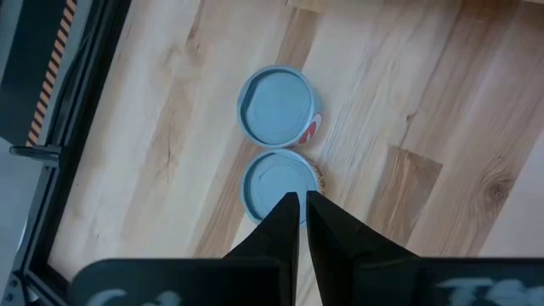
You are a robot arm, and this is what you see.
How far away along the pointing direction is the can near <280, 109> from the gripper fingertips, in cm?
Something like 12.8 centimeters.
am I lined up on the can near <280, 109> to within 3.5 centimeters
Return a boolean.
True
